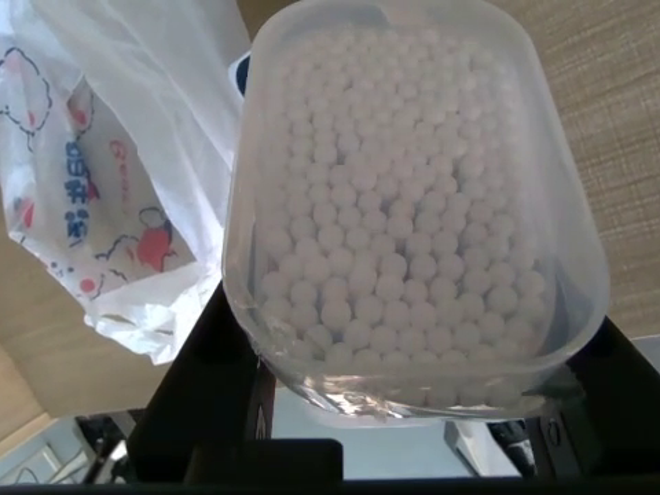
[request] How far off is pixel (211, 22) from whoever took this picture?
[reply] Around 25 centimetres.
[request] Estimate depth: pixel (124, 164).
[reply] The camera is 39 centimetres from pixel (124, 164).
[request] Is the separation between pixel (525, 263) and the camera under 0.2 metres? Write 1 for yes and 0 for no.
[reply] 1
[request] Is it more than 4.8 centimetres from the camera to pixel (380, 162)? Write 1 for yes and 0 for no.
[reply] 1
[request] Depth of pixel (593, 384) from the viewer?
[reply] 8 centimetres, roughly.
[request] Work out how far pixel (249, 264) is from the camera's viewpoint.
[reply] Maybe 9 centimetres.
